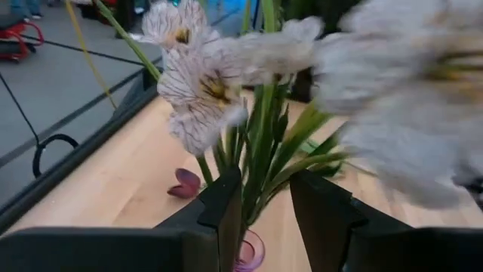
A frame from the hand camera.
The left-right offset of the small vase at pixel column 249, row 261 with respect to the end effector is 0.3 cm to the left.
To be level with the small vase at pixel column 249, row 261, the gripper must still advance 14.8 cm.
Viewed through the wrist-mounted camera, the small vase at pixel column 249, row 261 is displaced vertically from the gripper's boresight by 20.4 cm down.
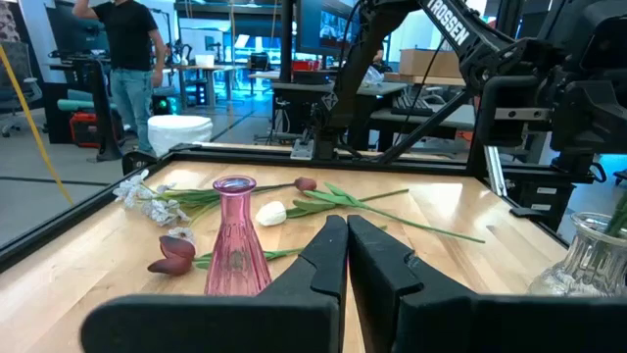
The left-right offset of the white tulip at pixel column 270, row 216 with respect to the end effector is 7.9 cm to the left.
To be level with the small vase at pixel column 586, row 275, the gripper must still advance 11.0 cm.
Viewed through the wrist-mounted camera, the small vase at pixel column 586, row 275 is displaced vertically from the gripper's boresight by 9.8 cm down.
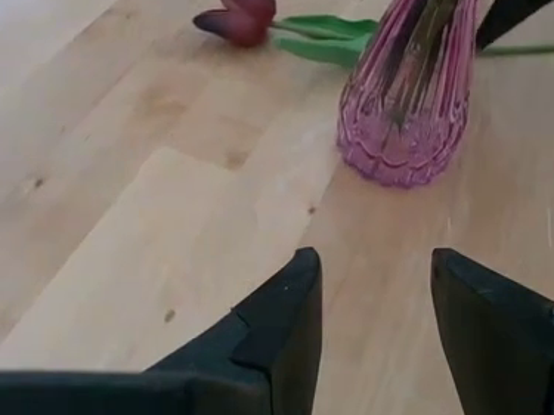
The left-right offset of the red tulip at pixel column 241, row 21 with respect to the end effector is 6.8 cm to the left.
To be level with the red tulip at pixel column 241, row 21, the gripper must still advance 22.4 cm.
Viewed through the wrist-mounted camera, the red tulip at pixel column 241, row 21 is displaced vertically from the gripper's boresight by 5.6 cm up.
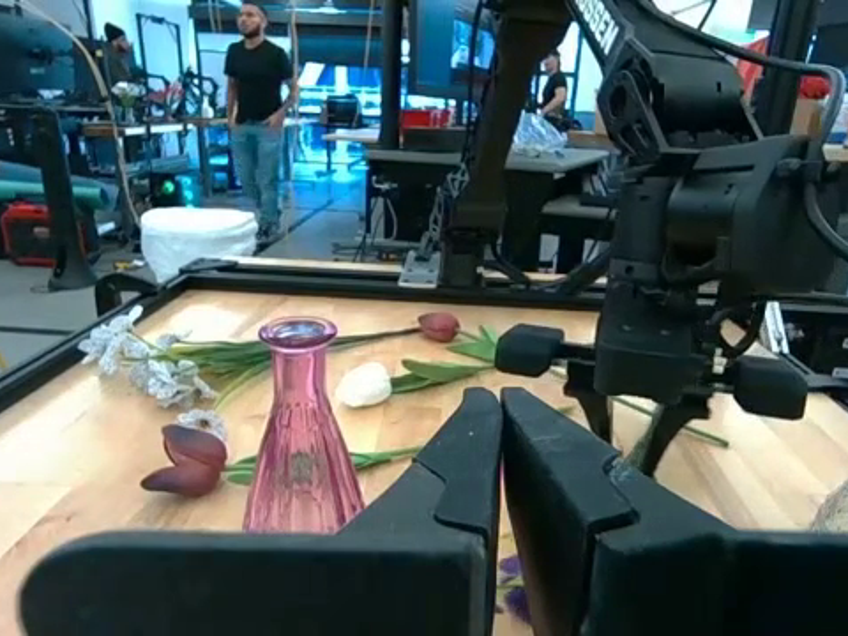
The left-right offset of the small vase at pixel column 304, row 497 with respect to the end effector is 6.9 cm to the left.
To be level with the small vase at pixel column 304, row 497, the gripper must still advance 10.5 cm.
Viewed through the wrist-mounted camera, the red tulip at pixel column 195, row 449 is displaced vertically from the gripper's boresight by 14.4 cm down.
